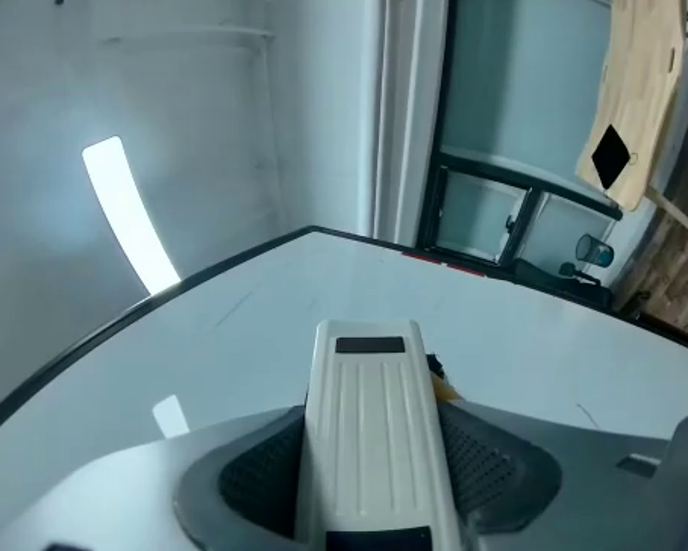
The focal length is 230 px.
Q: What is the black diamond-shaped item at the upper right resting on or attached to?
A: It is on the light-coloured wooden surface.
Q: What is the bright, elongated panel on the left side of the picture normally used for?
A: It is normally used to light a room.
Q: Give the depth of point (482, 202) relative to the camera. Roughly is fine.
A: About 6 ft.
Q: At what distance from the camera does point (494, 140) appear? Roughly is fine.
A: About 5 ft.
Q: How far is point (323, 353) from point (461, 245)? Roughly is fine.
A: About 8 ft.
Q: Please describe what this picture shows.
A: The picture shows a wide-angle, tilted indoor view of a glossy white surface with dark edging, a pale ribbed gripper part in the foreground, and a window, a lit ceiling light and a wooden surface in the background.
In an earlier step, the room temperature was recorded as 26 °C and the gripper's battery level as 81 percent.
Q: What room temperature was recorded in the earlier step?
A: The recorded room temperature was 26 °C.
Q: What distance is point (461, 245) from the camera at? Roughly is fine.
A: About 7 ft.
